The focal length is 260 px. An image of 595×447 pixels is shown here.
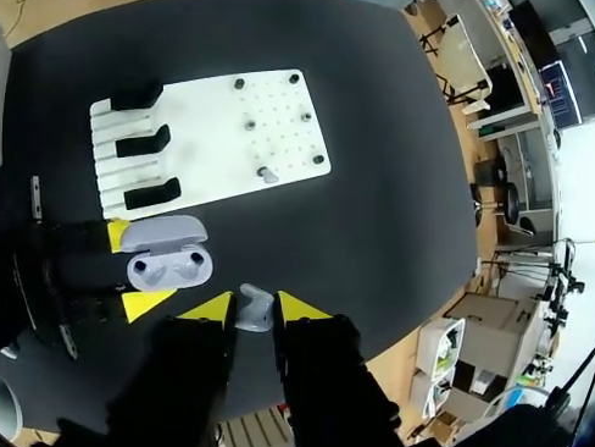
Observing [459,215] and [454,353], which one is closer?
[459,215]

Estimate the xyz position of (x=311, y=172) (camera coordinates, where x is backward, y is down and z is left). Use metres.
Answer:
(-0.335, -0.066, -0.019)

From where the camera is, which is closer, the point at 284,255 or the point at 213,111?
the point at 213,111

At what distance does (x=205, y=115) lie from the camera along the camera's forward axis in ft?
0.916

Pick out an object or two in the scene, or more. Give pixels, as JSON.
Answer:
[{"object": "small pale earbud", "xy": [252, 305]}]

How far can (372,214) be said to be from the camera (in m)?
0.384

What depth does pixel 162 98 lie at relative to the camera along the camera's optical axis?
25.7 cm

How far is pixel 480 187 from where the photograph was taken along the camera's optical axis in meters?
1.735

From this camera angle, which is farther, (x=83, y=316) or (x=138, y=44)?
(x=138, y=44)

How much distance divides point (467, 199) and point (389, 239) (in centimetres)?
28.1

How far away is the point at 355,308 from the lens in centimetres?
37.7

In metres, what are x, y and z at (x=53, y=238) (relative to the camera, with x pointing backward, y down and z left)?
(-0.106, 0.014, 0.149)

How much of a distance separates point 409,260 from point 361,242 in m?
0.115

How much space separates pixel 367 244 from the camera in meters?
0.381

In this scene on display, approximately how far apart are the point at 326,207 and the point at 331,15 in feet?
1.170

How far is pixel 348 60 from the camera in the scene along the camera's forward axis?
368mm

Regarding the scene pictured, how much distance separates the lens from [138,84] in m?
0.247

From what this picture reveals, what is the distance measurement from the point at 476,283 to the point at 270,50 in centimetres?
222.9
